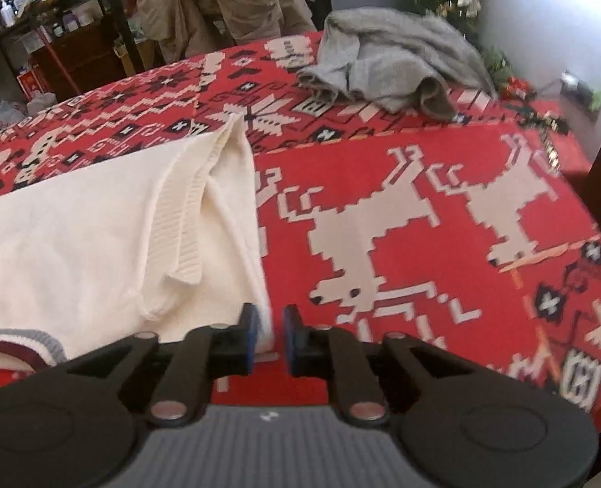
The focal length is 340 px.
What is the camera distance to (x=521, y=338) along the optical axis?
0.153m

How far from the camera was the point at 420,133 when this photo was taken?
0.267 meters

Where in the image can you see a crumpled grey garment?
[391,63]

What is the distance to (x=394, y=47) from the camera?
33.0 centimetres

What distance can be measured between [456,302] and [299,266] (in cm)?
9.4

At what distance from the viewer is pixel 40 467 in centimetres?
3.1

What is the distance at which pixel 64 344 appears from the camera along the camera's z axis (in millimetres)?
157

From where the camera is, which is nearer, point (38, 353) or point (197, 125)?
point (38, 353)

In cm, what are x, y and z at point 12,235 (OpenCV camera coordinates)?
(-26.4, -0.5, 22.9)

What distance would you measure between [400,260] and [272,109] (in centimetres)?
20.6

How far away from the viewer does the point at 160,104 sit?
0.364 meters

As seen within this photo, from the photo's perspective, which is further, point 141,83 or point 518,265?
point 141,83

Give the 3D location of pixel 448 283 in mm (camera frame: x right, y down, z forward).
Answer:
(86, 23, 181)

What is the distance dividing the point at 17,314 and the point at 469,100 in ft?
1.472

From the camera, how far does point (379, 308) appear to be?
17.9 centimetres

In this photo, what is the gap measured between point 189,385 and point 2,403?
0.041 m

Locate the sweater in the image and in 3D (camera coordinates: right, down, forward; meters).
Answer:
[53, 249], at (-0.191, 0.006, 0.212)

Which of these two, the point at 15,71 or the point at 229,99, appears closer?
the point at 229,99

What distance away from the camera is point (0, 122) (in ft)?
4.444
